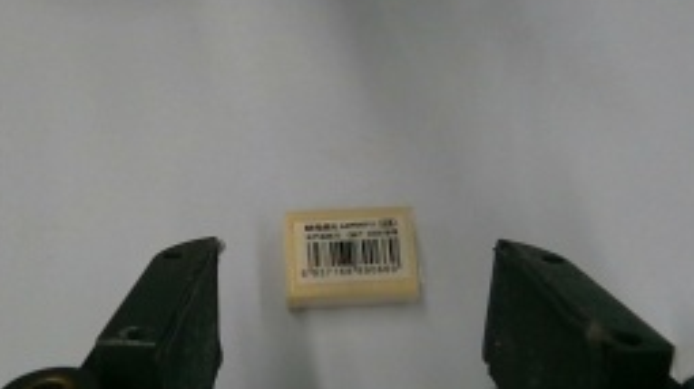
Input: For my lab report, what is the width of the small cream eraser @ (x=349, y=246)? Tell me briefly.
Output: roughly 3.1 cm
